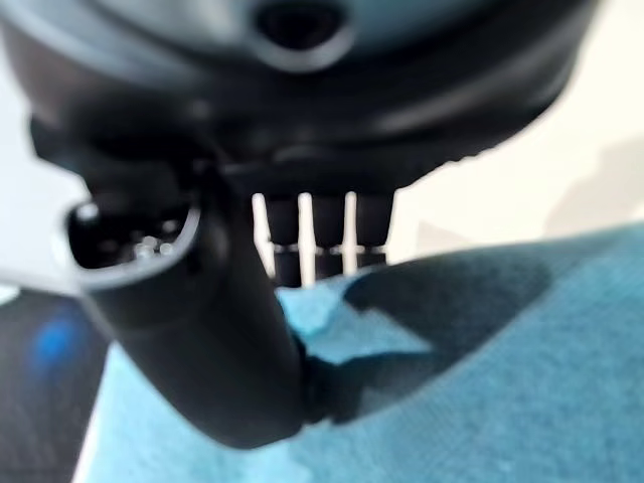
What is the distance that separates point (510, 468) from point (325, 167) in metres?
0.088

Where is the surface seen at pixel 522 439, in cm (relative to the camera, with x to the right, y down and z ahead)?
(5.2, 4.8, 7.8)

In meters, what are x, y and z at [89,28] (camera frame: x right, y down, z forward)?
(-0.031, -0.030, 0.040)

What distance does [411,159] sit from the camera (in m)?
0.063

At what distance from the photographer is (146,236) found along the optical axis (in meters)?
0.065

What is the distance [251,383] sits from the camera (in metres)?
0.074

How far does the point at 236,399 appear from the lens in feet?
0.246

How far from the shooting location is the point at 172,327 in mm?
61

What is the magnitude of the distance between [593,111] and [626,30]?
60 mm

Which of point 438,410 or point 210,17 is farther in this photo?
point 438,410

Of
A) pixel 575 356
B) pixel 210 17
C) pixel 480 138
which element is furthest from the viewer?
pixel 575 356

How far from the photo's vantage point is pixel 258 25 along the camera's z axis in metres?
0.041

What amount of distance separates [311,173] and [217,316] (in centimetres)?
3.6

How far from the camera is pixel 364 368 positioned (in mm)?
90

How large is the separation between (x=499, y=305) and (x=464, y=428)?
3.6cm

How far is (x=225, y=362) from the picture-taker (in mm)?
69

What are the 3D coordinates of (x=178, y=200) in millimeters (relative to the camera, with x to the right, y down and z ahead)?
(-29, -10, 61)

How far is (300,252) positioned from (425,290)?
0.252 ft

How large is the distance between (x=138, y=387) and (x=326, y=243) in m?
0.106

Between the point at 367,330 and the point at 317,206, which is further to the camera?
the point at 317,206

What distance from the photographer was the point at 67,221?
63mm

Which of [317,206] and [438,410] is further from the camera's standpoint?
[317,206]

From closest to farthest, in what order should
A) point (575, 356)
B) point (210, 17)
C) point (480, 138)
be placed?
point (210, 17), point (480, 138), point (575, 356)
